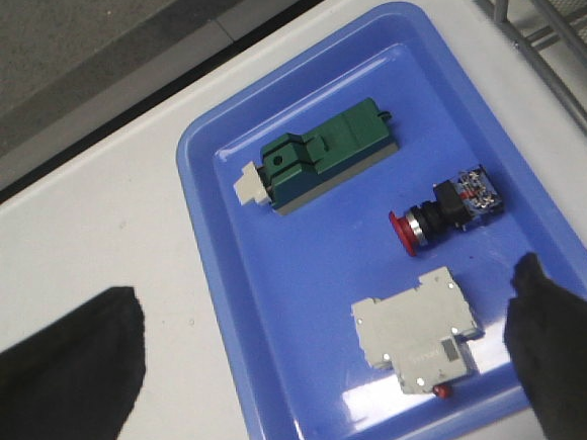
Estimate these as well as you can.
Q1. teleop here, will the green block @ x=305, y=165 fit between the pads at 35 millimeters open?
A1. No.

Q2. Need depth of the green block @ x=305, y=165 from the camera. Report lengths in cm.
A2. 39.9 centimeters.

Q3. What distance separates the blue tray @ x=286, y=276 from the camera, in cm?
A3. 41.8 centimeters.

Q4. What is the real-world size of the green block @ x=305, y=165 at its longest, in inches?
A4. 4.6 inches.

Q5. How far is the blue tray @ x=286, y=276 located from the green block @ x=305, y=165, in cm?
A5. 9.6 centimeters.

